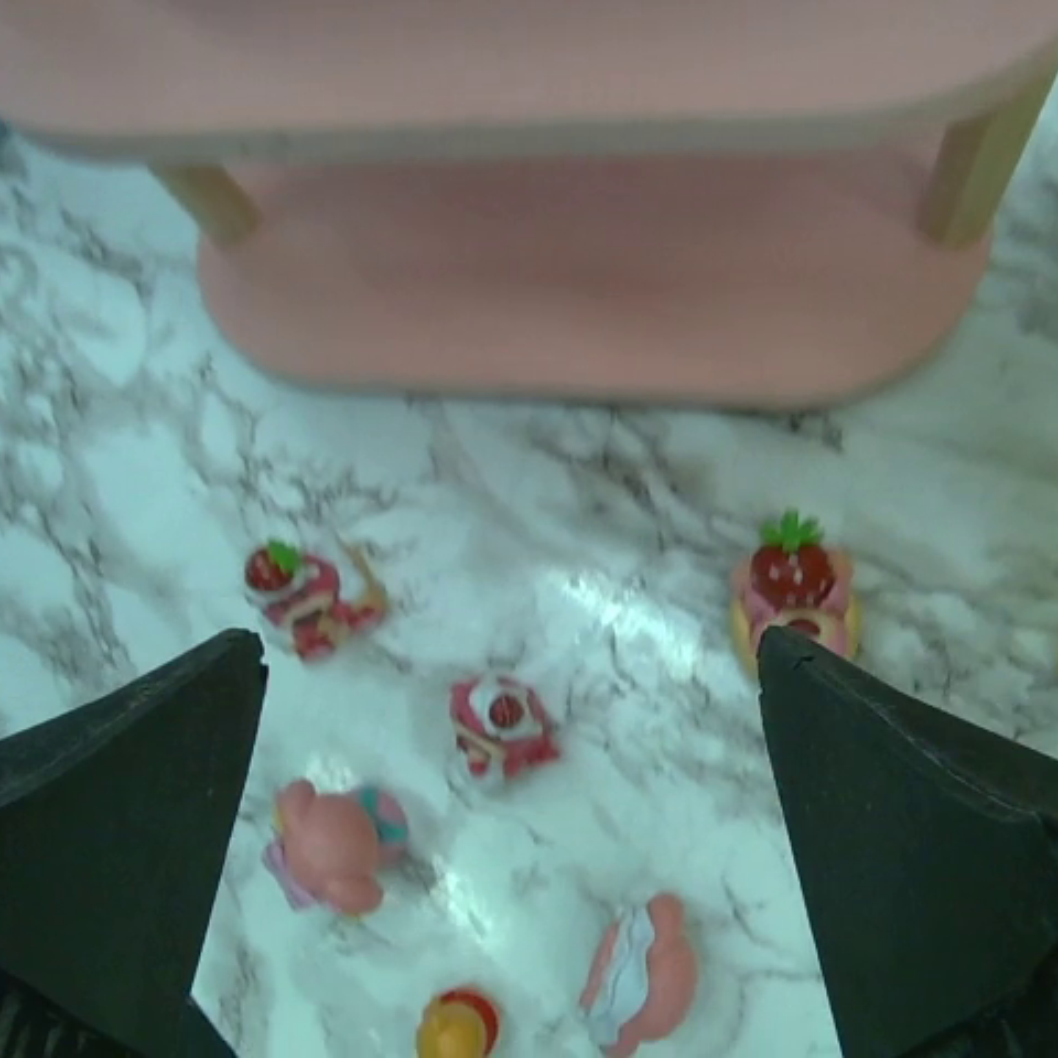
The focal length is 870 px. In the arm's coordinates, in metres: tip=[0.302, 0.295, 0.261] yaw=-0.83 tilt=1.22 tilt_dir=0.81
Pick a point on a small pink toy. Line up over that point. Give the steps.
Small pink toy: at (640, 986)
Going straight down, the gripper lands at: (636, 763)
Error right in the image ≈ 0.003 m
Error up in the image ≈ -0.080 m
Image right, in the arm's axes = (cos(yaw), sin(yaw)) = (cos(-0.83), sin(-0.83)) = (0.675, -0.738)
Image up, in the arm's axes = (-sin(yaw), cos(yaw)) = (0.738, 0.675)
Move = error right · image right + error up · image up = 0.003 · (0.675, -0.738) + (-0.080) · (0.738, 0.675) = (-0.057, -0.056) m
New position = tip + move = (0.302, 0.295) + (-0.057, -0.056) = (0.245, 0.239) m
Length of the move = √((-0.057)² + (-0.056)²) = 0.080 m
Already lined up (within 0.02 m)? 0.080 ≥ 0.02, so no
